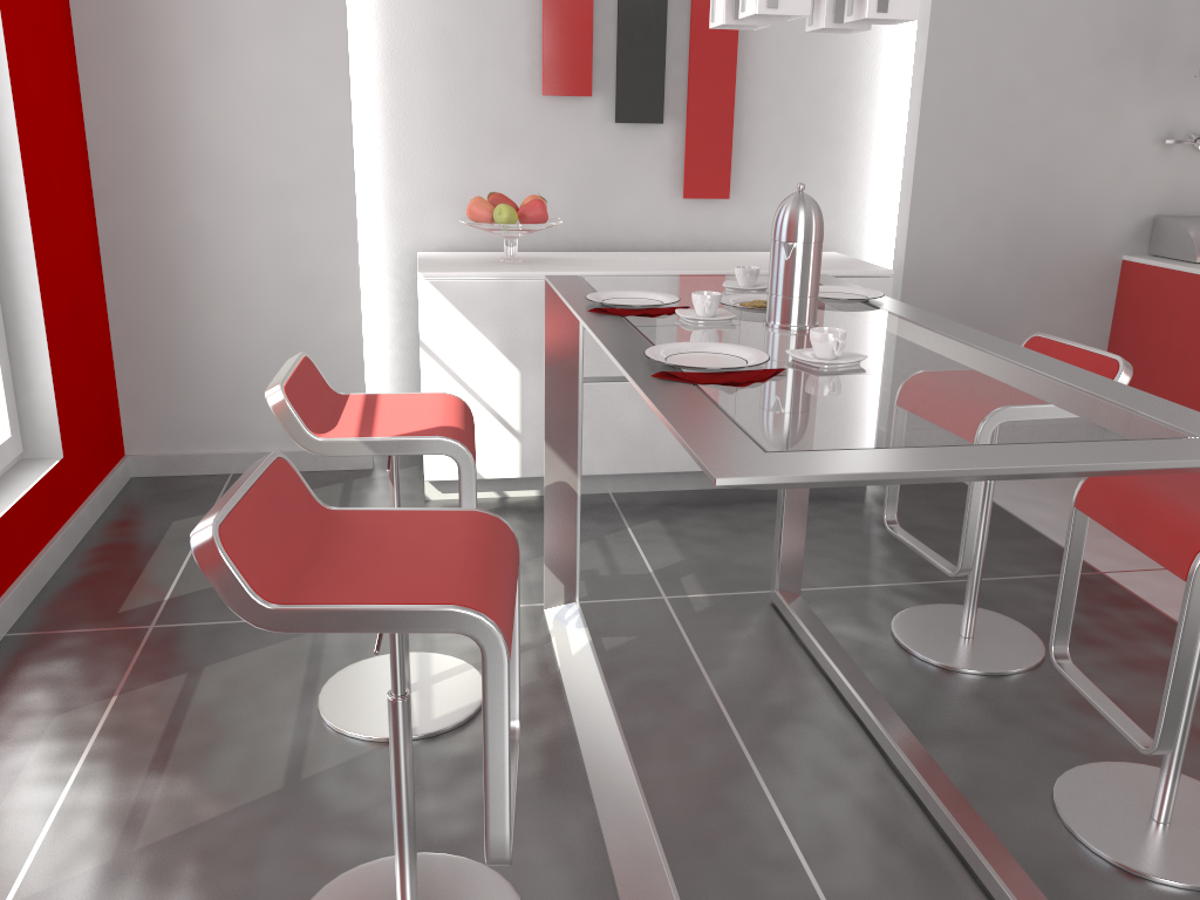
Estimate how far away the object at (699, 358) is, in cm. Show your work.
Edges: (647, 355), (768, 355)
Physical size ≈ 21.0 cm
Size in pixels = 768 - 647 = 121 px
Focal length ≈ 1040 px
Depth = focal length × physical size / size in pixels = 1040 × 21.0 / 121 = 180.5 cm
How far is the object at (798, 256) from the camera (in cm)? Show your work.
Edges: (801, 184), (791, 329)
Physical size ≈ 29.7 cm
Size in pixels = √((801 - 791)² + (329 - 184)²) = 145 px
Depth = focal length × physical size / size in pixels = 1040 × 29.7 / 145 = 213.0 cm
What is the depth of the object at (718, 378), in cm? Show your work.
Edges: (652, 375), (783, 371)
Physical size ≈ 21.0 cm
Size in pixels = √((783 - 652)² + (375 - 371)²) = 131 px
Depth = focal length × physical size / size in pixels = 1040 × 21.0 / 131 = 166.7 cm
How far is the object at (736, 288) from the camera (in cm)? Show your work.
Edges: (723, 285), (767, 287)
Physical size ≈ 11.1 cm
Size in pixels = √((767 - 723)² + (287 - 285)²) = 44 px
Depth = focal length × physical size / size in pixels = 1040 × 11.1 / 44 = 262.4 cm
